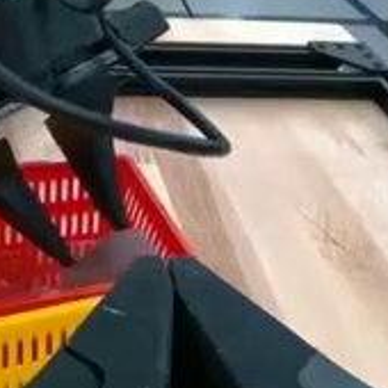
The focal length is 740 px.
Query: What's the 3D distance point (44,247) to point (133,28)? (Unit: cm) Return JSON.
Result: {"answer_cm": 11.9}
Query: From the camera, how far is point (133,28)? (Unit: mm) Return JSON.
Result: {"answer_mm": 371}
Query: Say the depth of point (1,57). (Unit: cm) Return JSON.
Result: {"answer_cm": 30.7}
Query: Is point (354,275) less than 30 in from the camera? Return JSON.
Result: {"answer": true}
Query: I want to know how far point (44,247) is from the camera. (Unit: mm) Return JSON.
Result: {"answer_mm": 359}
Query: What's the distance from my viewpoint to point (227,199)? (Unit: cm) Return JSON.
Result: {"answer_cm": 53.3}
